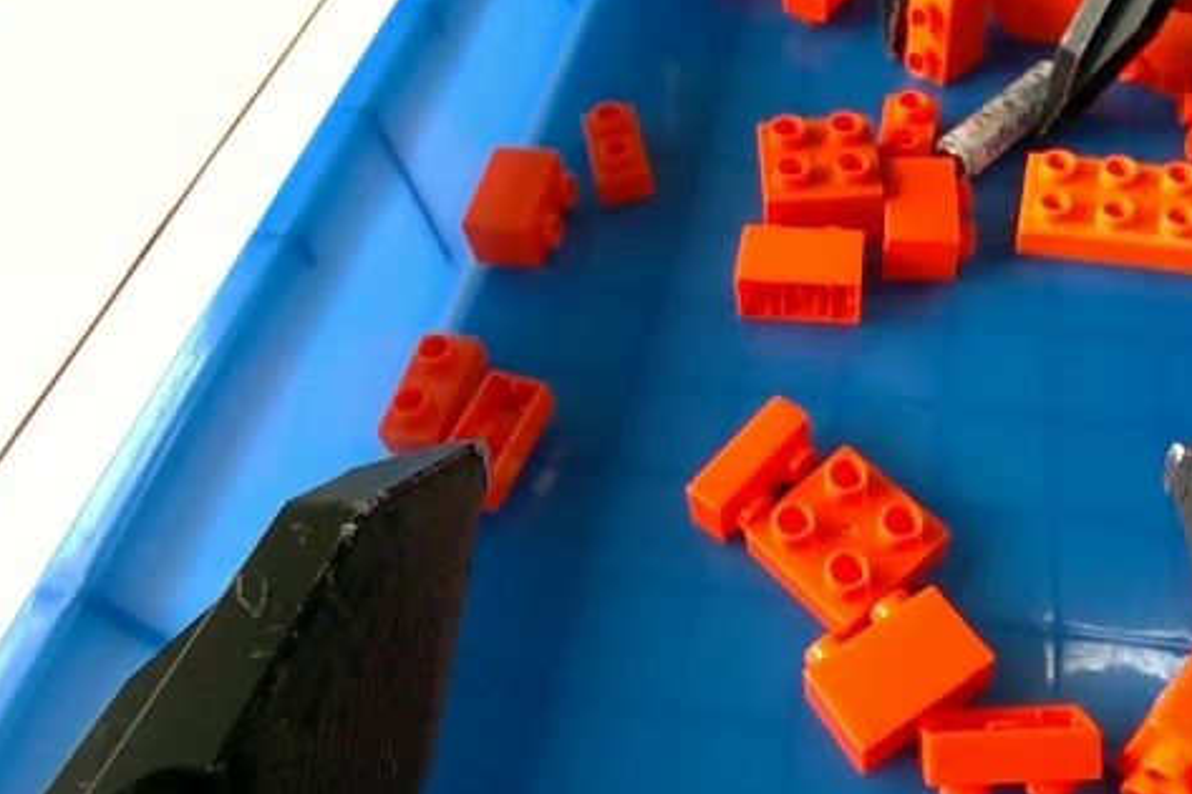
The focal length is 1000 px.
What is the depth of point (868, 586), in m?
0.193
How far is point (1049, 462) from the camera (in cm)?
21.5
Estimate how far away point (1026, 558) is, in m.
0.203
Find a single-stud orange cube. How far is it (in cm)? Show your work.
Position in the image: (878, 674)
Endpoints: (824, 720), (960, 620)
Size in the image = sqrt((960 - 824)^2 + (720 - 620)^2) = 169 px
Real size ≈ 3.1 cm
Distance = focal length * real size / size in the image = 1000 * 3.1 / 169 = 18.3 cm
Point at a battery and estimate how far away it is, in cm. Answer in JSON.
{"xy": [1006, 119], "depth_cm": 25.9}
